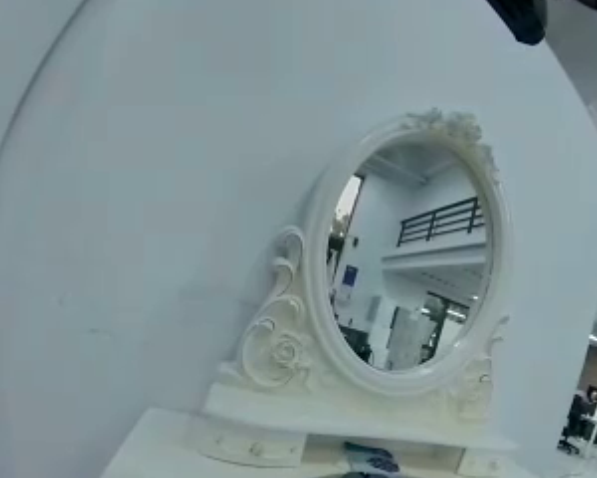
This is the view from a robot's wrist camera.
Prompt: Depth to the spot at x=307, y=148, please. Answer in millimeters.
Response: 671

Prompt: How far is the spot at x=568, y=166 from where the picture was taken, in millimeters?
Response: 843

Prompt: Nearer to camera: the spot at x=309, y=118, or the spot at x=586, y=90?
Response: spot at x=309, y=118

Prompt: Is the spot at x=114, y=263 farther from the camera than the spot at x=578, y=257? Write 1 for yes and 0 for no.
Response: 0

